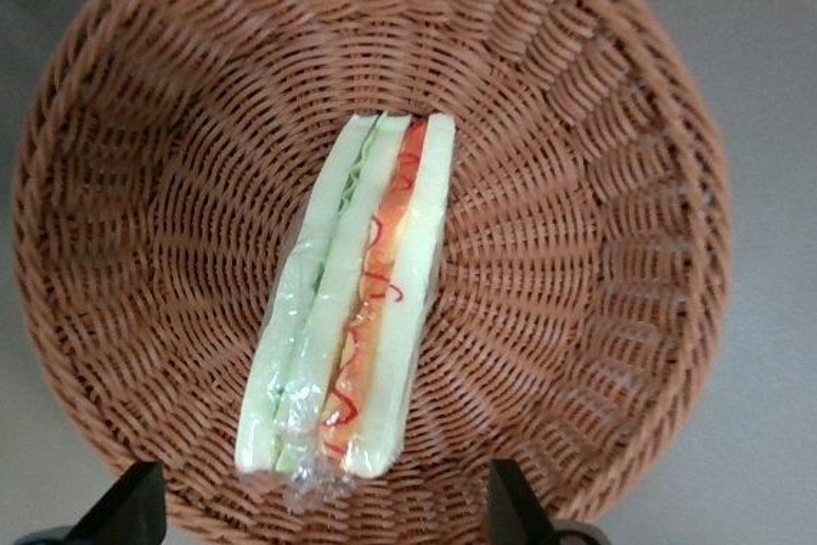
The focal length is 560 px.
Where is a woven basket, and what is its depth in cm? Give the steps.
Position in the image: (579, 152)
Edge pixels: (16, 263), (728, 263)
Apparent span = 728 - 16 = 712 px
Real span: about 29.1 cm
Depth = focal length * real span / apparent span = 560 * 29.1 / 712 = 22.9 cm
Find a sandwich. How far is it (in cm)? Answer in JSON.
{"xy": [350, 310], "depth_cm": 18.5}
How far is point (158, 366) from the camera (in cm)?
27.9
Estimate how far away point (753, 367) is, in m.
0.280
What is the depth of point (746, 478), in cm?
29.4
